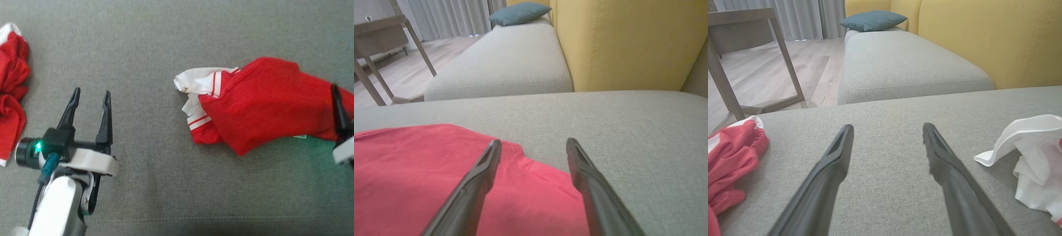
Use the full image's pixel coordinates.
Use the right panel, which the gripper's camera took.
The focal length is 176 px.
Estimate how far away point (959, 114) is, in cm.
33.5
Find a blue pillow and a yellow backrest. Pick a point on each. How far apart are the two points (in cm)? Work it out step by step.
Blue pillow: at (872, 19), depth ≈ 153.8 cm
Yellow backrest: at (1017, 23), depth ≈ 56.7 cm
Offset in the image plane ≈ 77.2 cm
Depth offset = 153.8 - 56.7 = 97.1 cm
Total distance = √(offset in the image plane² + depth offset²) = √(77.2² + 97.1²) = 124.0 cm
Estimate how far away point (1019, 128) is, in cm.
16.7
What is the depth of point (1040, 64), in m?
0.55
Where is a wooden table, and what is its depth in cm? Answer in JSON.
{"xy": [718, 30], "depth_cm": 66.4}
